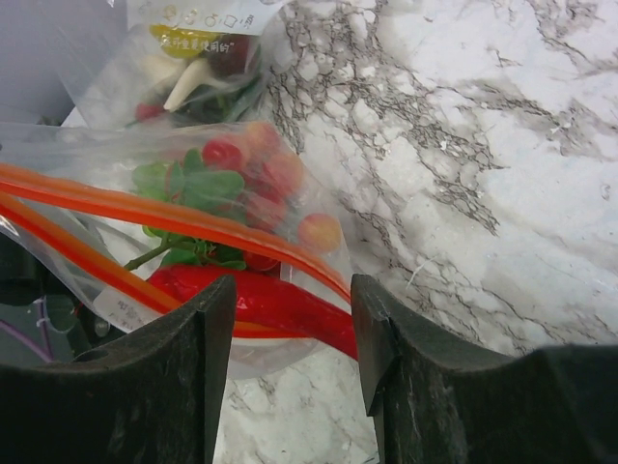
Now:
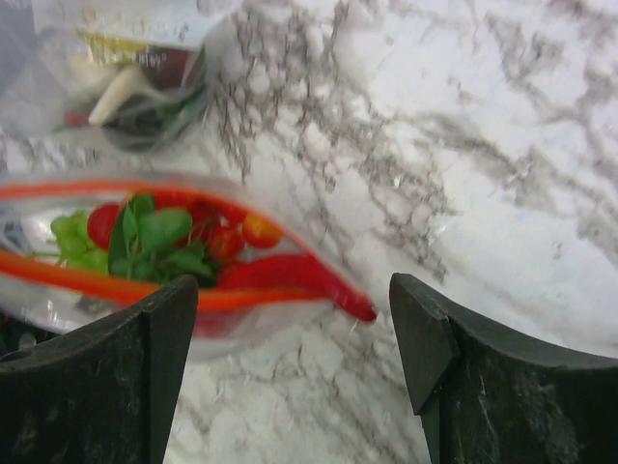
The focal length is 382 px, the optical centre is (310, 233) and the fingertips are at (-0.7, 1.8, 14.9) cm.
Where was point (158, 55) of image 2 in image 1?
[227, 42]
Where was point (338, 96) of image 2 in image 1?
[383, 73]
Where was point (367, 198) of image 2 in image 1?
[416, 162]
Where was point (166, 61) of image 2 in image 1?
[233, 46]
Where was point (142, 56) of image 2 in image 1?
[213, 43]
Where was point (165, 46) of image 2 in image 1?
[234, 32]
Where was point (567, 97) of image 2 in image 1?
[604, 50]
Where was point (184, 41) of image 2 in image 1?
[250, 28]
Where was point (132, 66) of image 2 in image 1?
[201, 58]
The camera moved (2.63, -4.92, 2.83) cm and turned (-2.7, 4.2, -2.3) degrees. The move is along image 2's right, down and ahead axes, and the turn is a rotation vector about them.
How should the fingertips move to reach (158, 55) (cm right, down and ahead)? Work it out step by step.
Same point in image 1: (227, 42)
Lens distortion: small
With the camera's turn undone = (227, 42) rotated by (2.7, -4.2, 2.3) degrees = (203, 11)
Disparity in x = 203 - 158 = 45 px
Pixels from centre = 203 - 310 = -107 px
Depth = (focal length * move right - pixels from centre * move ahead) / disparity = (382 * 2.63 - (-107) * 2.83) / 45 = (1004.66 - (-302.81)) / 45 = 1307.47 / 45 = 29.1 cm
Right of the camera ≈ -11.8 cm
Down from the camera ≈ -13.8 cm
From the fingertips = (right, down, depth) - fingertips = (-11.8, -13.8, 29.1) - (-0.7, 1.8, 14.9) = (-11.1, -15.6, 14.2) cm
If I closed now, would that point be between the fingertips? no
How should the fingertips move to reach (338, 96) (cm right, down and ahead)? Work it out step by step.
Same point in image 1: (383, 73)
Lens distortion: small
With the camera's turn undone = (383, 73) rotated by (2.7, -4.2, 2.3) degrees = (362, 56)
Disparity in y = 56 - 96 = -40 px
Pixels from centre = 56 - 233 = -177 px
Depth = (focal length * move down - pixels from centre * move ahead) / disparity = (382 * (-4.92) - (-177) * 2.83) / (-40) = (-1879.44 - (-500.91)) / (-40) = -1378.53 / (-40) = 34.5 cm
Right of the camera = (x - centre x) * depth / focal length = (338 - 310) * 34.5 / 382 = 2.5 cm
Down from the camera = (y - centre y) * depth / focal length = (96 - 233) * 34.5 / 382 = -12.4 cm
From the fingertips = (right, down, depth) - fingertips = (2.5, -12.4, 34.5) - (-0.7, 1.8, 14.9) = (3.2, -14.2, 19.6) cm
If I closed now, would that point be between the fingertips? no
